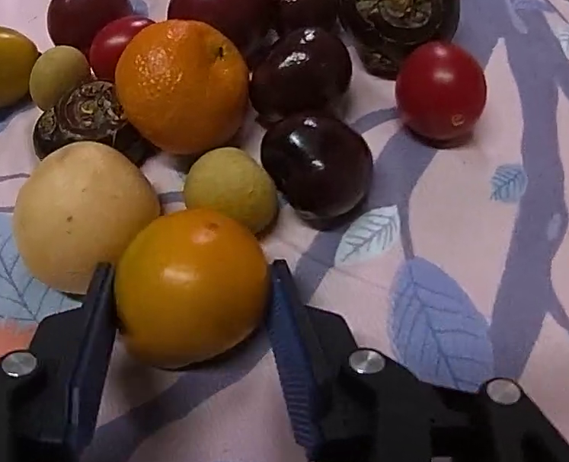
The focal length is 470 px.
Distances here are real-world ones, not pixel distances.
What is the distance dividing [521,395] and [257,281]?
0.215 feet

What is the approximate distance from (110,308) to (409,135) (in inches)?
4.26

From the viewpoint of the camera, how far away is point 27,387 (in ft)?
0.227

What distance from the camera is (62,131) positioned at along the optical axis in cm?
14.3

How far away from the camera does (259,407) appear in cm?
11.2

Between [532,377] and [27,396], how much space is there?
120 mm

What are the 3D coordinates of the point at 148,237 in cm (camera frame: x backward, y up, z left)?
(-10.9, -0.2, 3.2)

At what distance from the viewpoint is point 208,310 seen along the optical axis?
0.339ft

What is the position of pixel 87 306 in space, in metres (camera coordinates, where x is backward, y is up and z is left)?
(-0.097, -0.018, 0.043)

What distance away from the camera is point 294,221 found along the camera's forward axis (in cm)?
14.3

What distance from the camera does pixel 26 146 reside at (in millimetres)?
167

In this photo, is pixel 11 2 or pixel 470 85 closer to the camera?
pixel 470 85

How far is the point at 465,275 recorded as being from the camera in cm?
12.9

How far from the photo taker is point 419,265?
0.436ft

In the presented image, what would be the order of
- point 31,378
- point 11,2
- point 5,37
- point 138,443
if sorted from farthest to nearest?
point 11,2 → point 5,37 → point 138,443 → point 31,378

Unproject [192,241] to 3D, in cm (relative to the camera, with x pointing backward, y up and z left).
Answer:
(-10.6, -0.3, 2.1)

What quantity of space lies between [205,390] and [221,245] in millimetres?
39

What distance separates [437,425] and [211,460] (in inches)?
2.16

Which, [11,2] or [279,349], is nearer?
[279,349]

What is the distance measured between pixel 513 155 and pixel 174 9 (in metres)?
0.134

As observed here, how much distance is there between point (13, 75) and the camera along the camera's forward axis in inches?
6.51

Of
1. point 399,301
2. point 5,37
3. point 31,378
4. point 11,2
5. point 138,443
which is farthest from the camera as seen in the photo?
point 11,2

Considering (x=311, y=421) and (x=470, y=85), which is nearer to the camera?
(x=311, y=421)
